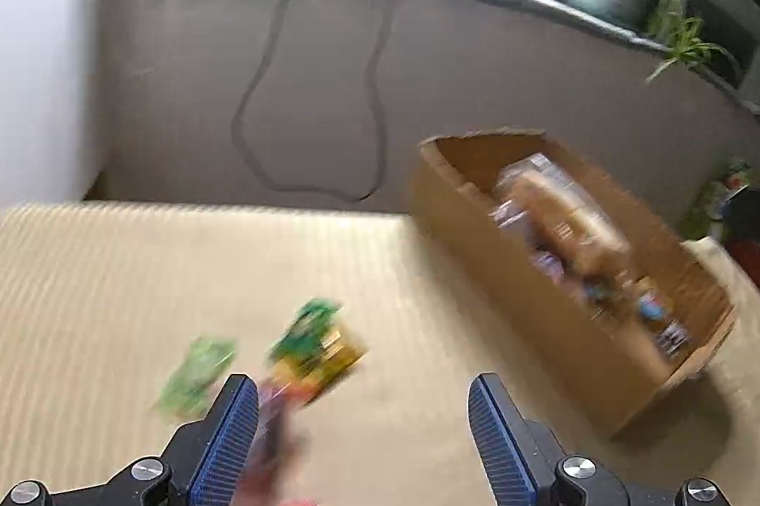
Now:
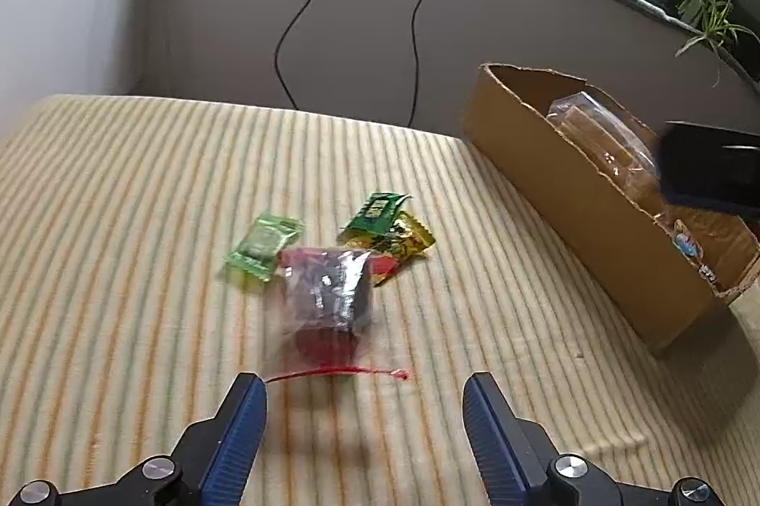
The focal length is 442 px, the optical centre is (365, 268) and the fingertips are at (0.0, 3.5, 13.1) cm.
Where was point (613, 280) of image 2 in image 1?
[563, 364]
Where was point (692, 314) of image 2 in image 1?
[652, 388]
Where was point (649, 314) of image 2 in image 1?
[598, 400]
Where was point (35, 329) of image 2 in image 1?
[9, 459]
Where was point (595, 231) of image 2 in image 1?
[541, 318]
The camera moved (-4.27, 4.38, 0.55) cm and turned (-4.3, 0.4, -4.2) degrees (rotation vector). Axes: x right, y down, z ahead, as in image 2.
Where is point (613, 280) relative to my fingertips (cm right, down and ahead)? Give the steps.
Same point in image 1: (563, 364)
Lens distortion: too large to triangulate
Estimated depth ≈ 25.4 cm
Right of the camera ≈ 16.0 cm
Down from the camera ≈ 0.8 cm
Offset = (right, down, depth) - fingertips = (16.0, 0.8, 25.4) - (0.0, 3.5, 13.1) = (16.0, -2.7, 12.3) cm
Would the fingertips close on that exact spot? no
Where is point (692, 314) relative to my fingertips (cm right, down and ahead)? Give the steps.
Same point in image 1: (652, 388)
Lens distortion: too large to triangulate
Estimated depth ≈ 20.5 cm
Right of the camera ≈ 19.1 cm
Down from the camera ≈ 2.7 cm
Offset = (right, down, depth) - fingertips = (19.1, 2.7, 20.5) - (0.0, 3.5, 13.1) = (19.1, -0.8, 7.4) cm
Would the fingertips close on that exact spot? no
